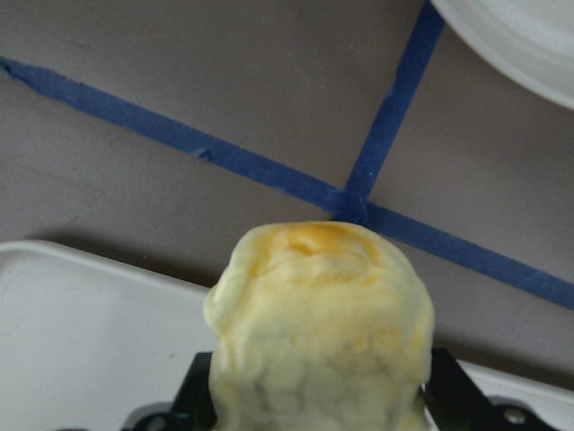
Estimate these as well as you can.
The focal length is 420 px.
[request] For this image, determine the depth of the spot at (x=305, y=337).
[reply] 12.2 centimeters
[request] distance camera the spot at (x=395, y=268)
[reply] 12.9 centimeters
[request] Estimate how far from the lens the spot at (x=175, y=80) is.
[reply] 15.6 centimeters
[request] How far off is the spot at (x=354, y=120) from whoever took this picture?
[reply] 15.7 centimeters
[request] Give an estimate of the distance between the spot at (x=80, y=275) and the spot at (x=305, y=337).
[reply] 10.1 centimeters
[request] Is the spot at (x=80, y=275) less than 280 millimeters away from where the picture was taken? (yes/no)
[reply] yes
